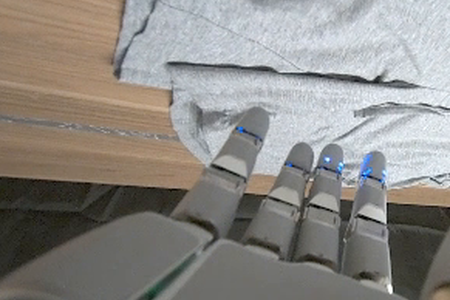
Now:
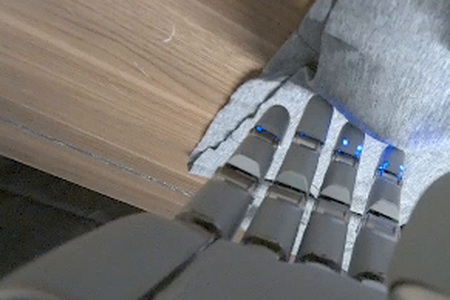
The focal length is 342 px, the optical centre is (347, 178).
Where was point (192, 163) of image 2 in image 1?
[119, 69]
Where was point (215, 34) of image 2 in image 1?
out of view
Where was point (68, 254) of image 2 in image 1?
on the gripper
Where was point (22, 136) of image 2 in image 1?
out of view
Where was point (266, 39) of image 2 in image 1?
out of view
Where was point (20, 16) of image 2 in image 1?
out of view
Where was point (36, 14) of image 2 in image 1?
out of view
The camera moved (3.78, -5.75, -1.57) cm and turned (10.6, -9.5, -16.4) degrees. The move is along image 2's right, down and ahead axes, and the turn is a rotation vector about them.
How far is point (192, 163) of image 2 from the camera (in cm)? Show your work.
Match in image 1: (119, 69)
Lens distortion: small, but non-square pixels can throw off triangulation
Depth by eye ≈ 33.6 cm
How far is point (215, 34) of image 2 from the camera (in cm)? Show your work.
Match in image 1: out of view, so can't triangulate
Depth by eye ≈ 18.6 cm
